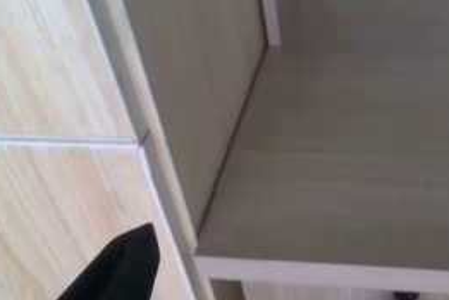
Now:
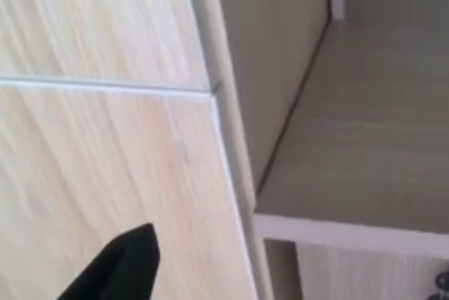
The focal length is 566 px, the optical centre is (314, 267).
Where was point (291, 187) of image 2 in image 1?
[232, 225]
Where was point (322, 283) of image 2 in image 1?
out of view
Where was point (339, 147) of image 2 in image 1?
[279, 181]
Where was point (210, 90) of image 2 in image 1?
[138, 141]
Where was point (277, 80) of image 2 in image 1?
[212, 118]
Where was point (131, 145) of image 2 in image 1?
[63, 197]
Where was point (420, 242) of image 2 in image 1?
[361, 275]
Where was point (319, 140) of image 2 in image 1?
[258, 174]
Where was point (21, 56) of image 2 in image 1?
out of view
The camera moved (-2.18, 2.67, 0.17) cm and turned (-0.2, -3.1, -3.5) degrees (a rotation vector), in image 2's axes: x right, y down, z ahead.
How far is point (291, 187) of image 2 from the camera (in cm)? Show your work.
Same point in image 1: (232, 225)
Lens distortion: small
Without the rotation = (232, 225) rotated by (0.2, 3.1, 3.5) degrees = (266, 219)
Parallax in y = 219 - 187 = 32 px
Pixels from centre = 219 - 267 = -48 px
Depth = (focal length * move down - pixels from centre * move ahead) / parallax = (566 * 2.67 - (-48) * 0.17) / 32 = (1511.22 - (-8.16)) / 32 = 1519.38 / 32 = 47.5 cm
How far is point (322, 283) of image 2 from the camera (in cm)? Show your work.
Same point in image 1: out of view, so can't triangulate
Depth by eye ~ 51.2 cm
